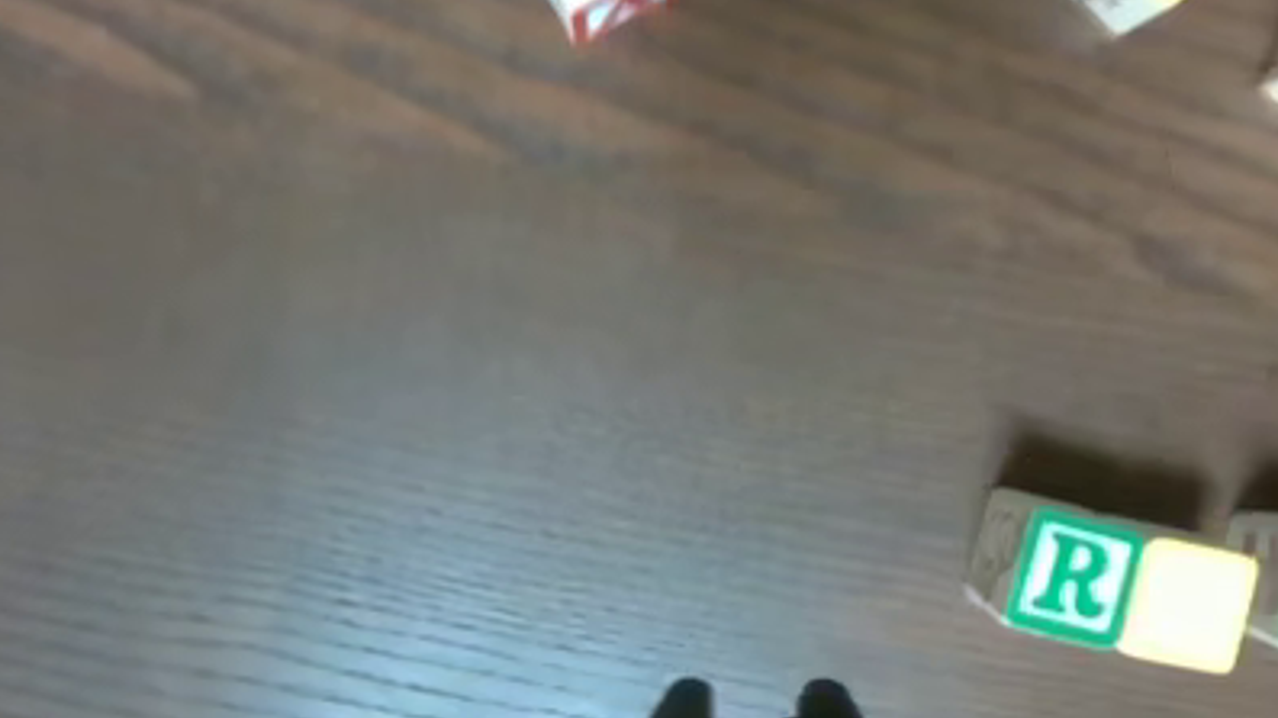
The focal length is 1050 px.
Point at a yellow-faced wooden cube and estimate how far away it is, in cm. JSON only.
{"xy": [1192, 590], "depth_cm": 25.3}
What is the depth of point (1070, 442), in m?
0.280
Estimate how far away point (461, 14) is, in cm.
25.6
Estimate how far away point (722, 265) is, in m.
0.267
